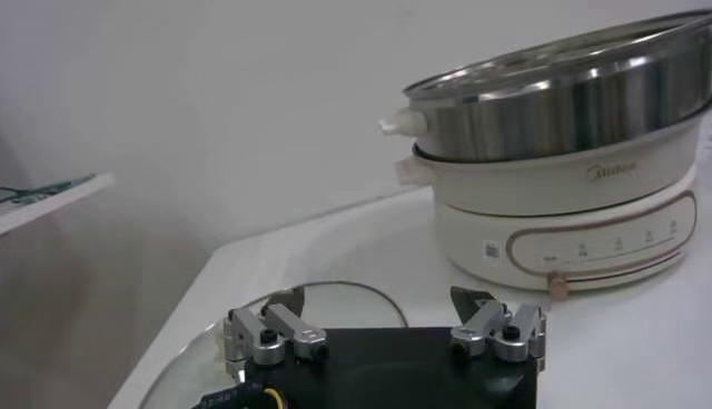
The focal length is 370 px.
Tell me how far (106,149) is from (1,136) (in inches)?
7.41

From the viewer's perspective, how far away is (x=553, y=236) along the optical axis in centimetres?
33.0

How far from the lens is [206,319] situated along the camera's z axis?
1.654 ft

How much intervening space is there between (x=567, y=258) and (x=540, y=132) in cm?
12.0

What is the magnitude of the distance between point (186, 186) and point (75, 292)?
0.379 metres

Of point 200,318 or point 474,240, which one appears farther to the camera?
point 200,318

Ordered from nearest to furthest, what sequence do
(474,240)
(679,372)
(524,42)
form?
(679,372), (474,240), (524,42)

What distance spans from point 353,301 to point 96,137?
61.5 centimetres

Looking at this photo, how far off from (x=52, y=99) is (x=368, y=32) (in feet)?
1.963

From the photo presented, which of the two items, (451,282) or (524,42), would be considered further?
(524,42)

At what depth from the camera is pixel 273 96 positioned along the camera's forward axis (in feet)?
2.273

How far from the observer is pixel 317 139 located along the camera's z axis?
0.724 meters

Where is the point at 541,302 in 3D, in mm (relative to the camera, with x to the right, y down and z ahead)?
(180, 90, 356)

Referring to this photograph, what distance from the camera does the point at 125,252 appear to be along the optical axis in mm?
791

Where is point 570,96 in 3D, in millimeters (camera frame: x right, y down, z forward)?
(164, -88, 280)

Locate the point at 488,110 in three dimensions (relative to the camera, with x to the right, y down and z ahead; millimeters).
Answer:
(113, -85, 312)

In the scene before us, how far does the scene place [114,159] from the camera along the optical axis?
2.360 feet

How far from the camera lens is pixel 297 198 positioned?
763mm

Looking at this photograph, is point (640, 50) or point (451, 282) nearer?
point (640, 50)

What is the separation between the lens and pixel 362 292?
1.507ft

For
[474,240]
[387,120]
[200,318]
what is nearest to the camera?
[474,240]

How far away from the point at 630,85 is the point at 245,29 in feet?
1.968

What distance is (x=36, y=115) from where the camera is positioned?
0.684 m
